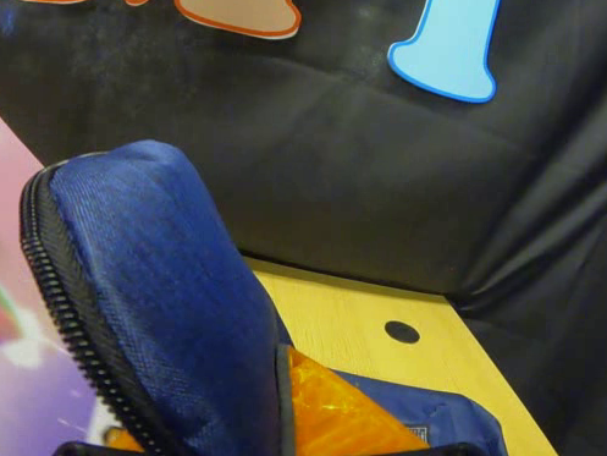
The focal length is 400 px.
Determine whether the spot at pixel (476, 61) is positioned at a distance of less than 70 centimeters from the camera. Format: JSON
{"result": true}

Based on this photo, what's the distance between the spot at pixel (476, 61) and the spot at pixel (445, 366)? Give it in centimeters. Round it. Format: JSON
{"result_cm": 44}

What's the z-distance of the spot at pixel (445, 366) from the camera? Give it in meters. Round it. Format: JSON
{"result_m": 0.44}

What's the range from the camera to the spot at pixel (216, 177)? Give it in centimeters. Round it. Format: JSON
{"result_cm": 47}

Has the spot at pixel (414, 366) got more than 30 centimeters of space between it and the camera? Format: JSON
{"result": true}

